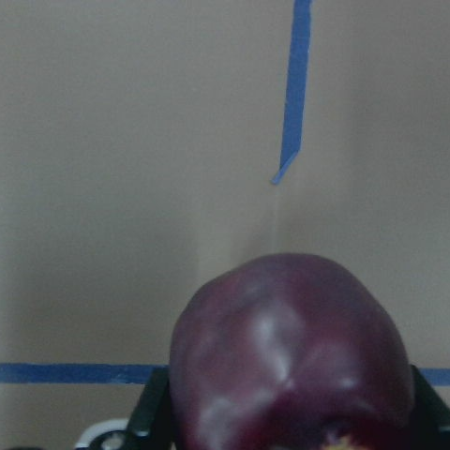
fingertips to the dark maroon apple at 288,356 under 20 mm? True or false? False.
